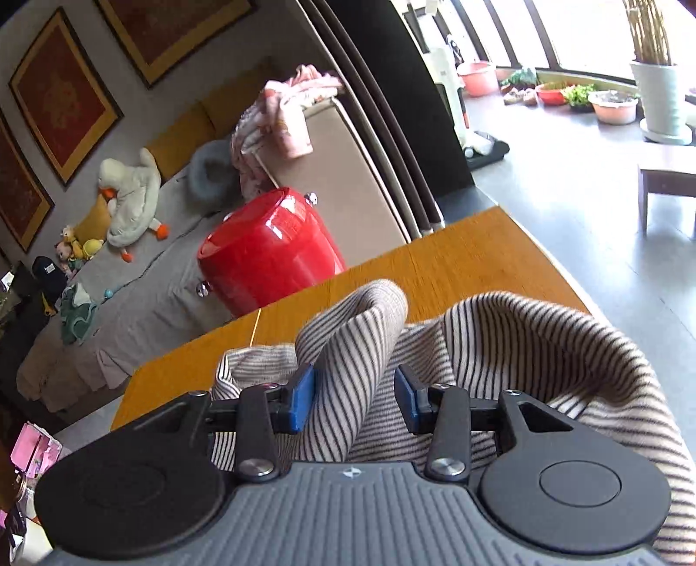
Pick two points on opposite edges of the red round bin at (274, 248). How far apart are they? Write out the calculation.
Real size ~ 25.0 cm
Edges: (205, 281), (323, 222)
Apparent size = sqrt((323 - 205)**2 + (281 - 222)**2) = 132 px
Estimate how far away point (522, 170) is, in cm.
132.2
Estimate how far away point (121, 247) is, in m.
1.471
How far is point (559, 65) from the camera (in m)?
1.748
